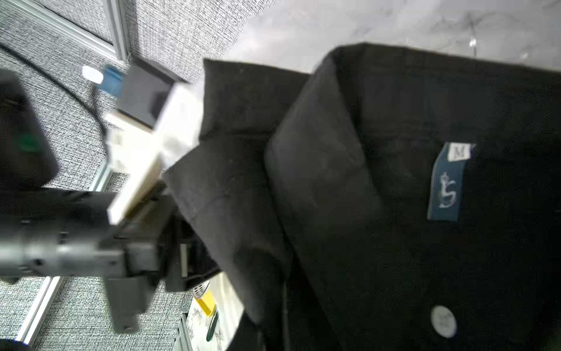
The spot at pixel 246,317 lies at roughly 6.6 cm from the camera.
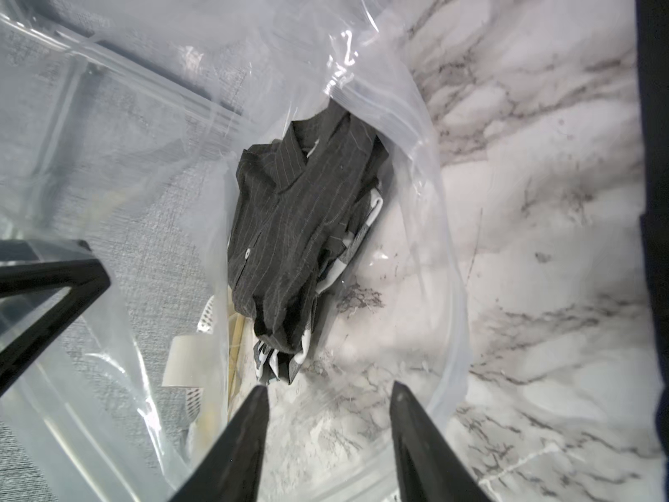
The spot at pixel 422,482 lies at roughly 7.2 cm from the camera.
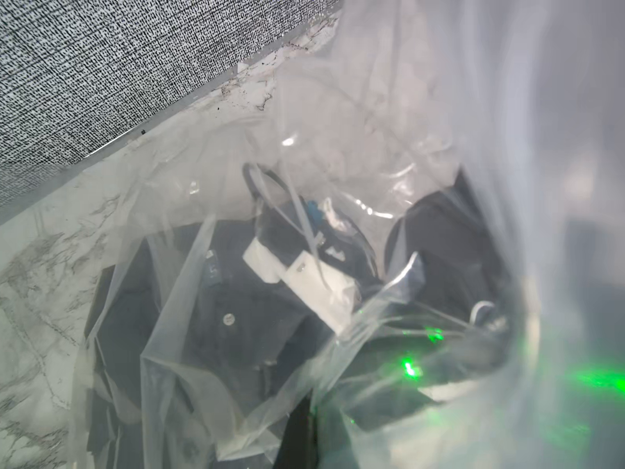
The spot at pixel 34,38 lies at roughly 28.2 cm from the camera.
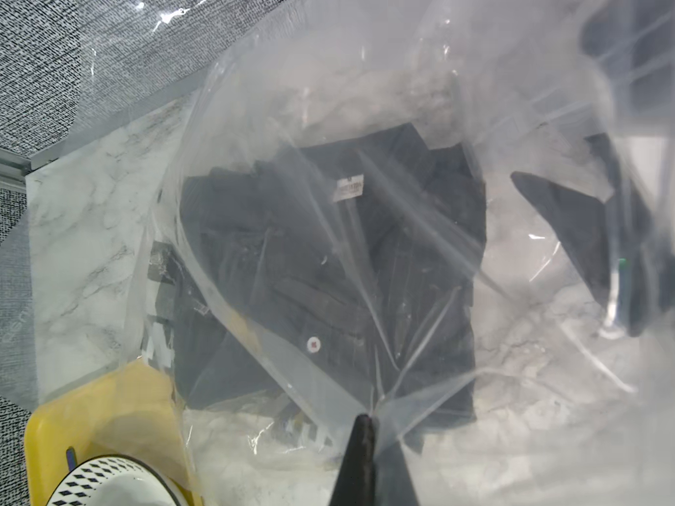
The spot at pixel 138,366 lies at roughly 39.3 cm from the camera.
